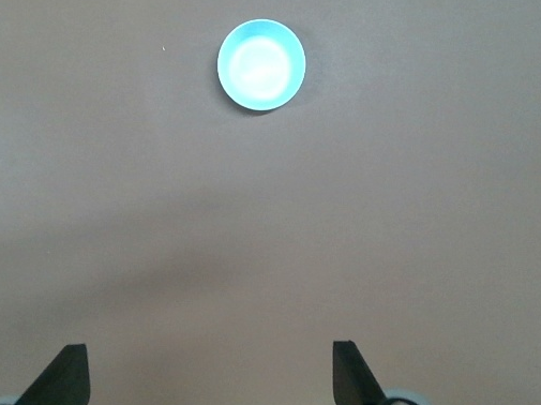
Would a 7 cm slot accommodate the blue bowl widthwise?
Nope

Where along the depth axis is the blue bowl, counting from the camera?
Approximately 59.9 cm

